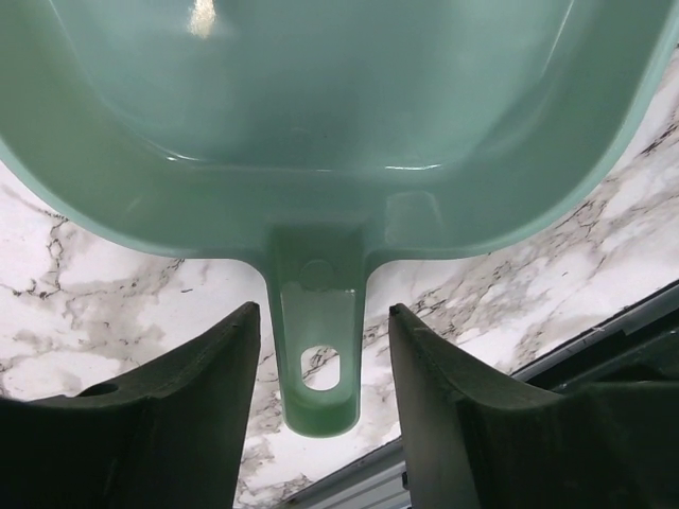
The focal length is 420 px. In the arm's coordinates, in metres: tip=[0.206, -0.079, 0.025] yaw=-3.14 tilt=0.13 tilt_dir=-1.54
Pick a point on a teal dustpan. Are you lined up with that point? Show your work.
Teal dustpan: at (316, 142)
Where the gripper would land: (326, 279)
Error right in the picture: about -0.001 m
Error up in the picture: about 0.059 m
Picture right, in the arm's axes = (cos(yaw), sin(yaw)) = (cos(-3.14), sin(-3.14)) = (-1.000, -0.002)
Picture up, in the arm's axes = (-sin(yaw), cos(yaw)) = (0.002, -1.000)
Move = error right * picture right + error up * picture up = -0.001 * (-1.000, -0.002) + 0.059 * (0.002, -1.000) = (0.001, -0.059) m
Goal = tip + move = (0.206, -0.079) + (0.001, -0.059) = (0.207, -0.138) m
Length of the move = sqrt(0.001^2 + (-0.059)^2) = 0.059 m
Lined up (within 0.02 m)? 0.059 >= 0.02, so no
